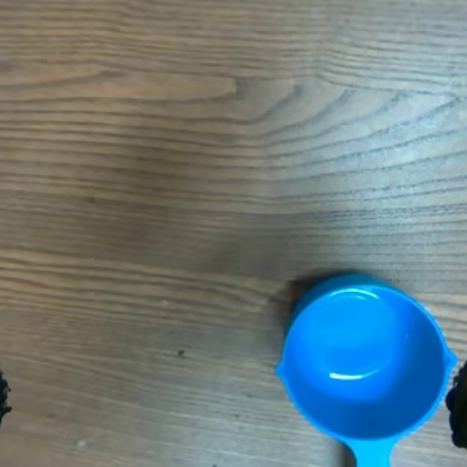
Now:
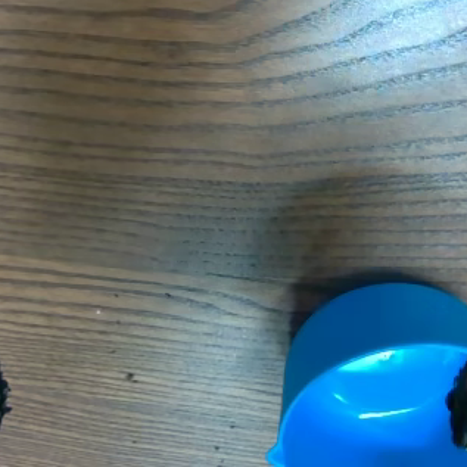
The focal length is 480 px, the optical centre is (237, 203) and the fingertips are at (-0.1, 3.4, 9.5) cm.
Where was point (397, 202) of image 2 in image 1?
[352, 226]
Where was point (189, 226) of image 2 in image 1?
[227, 241]
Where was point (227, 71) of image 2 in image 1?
[255, 150]
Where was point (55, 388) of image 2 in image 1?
[126, 364]
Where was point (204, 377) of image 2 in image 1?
[232, 354]
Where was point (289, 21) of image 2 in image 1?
[289, 125]
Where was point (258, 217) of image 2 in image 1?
[270, 235]
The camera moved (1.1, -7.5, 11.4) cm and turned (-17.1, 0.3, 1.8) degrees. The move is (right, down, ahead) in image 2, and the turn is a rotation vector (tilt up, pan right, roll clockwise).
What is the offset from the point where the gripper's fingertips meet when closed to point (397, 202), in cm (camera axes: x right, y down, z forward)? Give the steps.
Match in image 1: (352, 226)
Lens distortion: small
Corrected for the turn = (352, 226) rotated by (17.1, -0.3, -1.8) degrees = (351, 76)
Shift in y = 76 - 202 = -126 px
Pixels from centre = 76 - 203 = -127 px
Depth = (focal length × move down - pixels from centre × move ahead) / shift = (480 × (-7.5) - (-127) × 11.4) / (-126) = (-3600 - (-1447.8)) / (-126) = -2152.2 / (-126) = 17.1 cm
Right of the camera = (x - centre x) × depth / focal length = (397 - 237) × 17.1 / 480 = 5.7 cm
Down from the camera = (y - centre y) × depth / focal length = (202 - 203) × 17.1 / 480 = 0.0 cm
From the fingertips = (right, down, depth) - fingertips = (5.7, 0.0, 17.1) - (-0.1, 3.4, 9.5) = (5.8, -3.4, 7.6) cm
If I closed now, would that point be between the fingertips? no
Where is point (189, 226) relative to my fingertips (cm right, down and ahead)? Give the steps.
Match in image 1: (227, 241)
Lens distortion: small
Corrected for the turn = (227, 241) rotated by (17.1, -0.3, -1.8) degrees = (223, 96)
Shift in y = 96 - 226 = -130 px
Pixels from centre = 96 - 203 = -107 px
Depth = (focal length × move down - pixels from centre × move ahead) / shift = (480 × (-7.5) - (-107) × 11.4) / (-130) = (-3600 - (-1219.8)) / (-130) = -2380.2 / (-130) = 18.3 cm
Right of the camera = (x - centre x) × depth / focal length = (189 - 237) × 18.3 / 480 = -1.8 cm
Down from the camera = (y - centre y) × depth / focal length = (226 - 203) × 18.3 / 480 = 0.9 cm
From the fingertips = (right, down, depth) - fingertips = (-1.8, 0.9, 18.3) - (-0.1, 3.4, 9.5) = (-1.7, -2.5, 8.8) cm
If I closed now, would that point be between the fingertips? no
